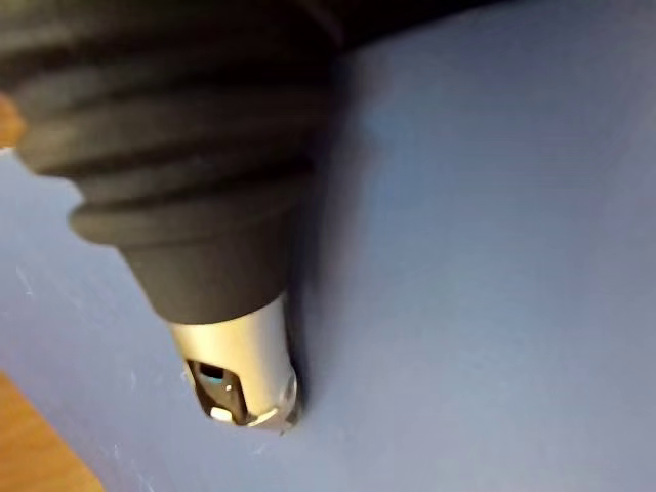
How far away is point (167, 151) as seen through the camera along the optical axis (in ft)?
0.211

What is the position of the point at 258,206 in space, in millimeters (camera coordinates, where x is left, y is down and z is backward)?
(15, -13, -75)

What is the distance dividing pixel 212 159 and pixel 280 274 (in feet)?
0.124

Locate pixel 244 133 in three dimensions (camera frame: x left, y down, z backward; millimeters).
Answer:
(16, -27, -67)

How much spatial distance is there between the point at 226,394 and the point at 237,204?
0.233ft

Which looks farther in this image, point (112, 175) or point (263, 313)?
point (263, 313)

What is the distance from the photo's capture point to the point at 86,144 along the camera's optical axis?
64mm

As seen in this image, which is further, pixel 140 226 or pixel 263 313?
pixel 263 313

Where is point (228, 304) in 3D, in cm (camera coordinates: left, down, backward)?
(2.6, 1.3, -8.8)

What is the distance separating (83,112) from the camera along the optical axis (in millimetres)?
61

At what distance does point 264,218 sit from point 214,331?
0.129 feet

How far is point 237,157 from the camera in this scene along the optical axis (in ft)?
0.228

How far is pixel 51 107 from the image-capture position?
61mm

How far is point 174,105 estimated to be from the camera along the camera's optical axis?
0.060 meters

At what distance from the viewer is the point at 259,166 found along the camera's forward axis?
7.4 centimetres

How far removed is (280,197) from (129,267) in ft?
0.154

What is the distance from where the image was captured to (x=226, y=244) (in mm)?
78

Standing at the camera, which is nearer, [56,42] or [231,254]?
[56,42]

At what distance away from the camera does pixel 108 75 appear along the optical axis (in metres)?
0.057

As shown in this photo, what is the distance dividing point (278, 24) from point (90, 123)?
0.141ft

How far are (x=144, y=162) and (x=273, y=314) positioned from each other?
5.5cm
